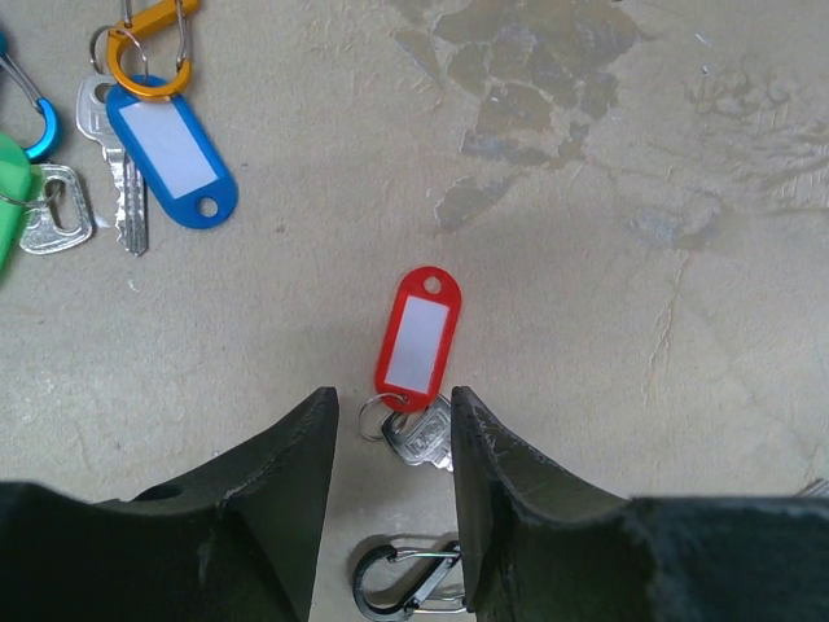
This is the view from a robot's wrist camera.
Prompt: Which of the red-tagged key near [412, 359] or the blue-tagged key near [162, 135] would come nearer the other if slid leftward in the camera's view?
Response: the red-tagged key

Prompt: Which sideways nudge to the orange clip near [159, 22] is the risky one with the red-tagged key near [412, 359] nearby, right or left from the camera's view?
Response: right

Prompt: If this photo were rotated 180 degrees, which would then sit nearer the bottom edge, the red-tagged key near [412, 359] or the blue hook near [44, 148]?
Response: the blue hook

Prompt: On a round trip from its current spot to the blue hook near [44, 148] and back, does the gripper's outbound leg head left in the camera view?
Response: yes

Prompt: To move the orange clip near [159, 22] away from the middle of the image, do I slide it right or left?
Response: left

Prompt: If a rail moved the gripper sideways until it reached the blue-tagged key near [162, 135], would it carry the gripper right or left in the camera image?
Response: left

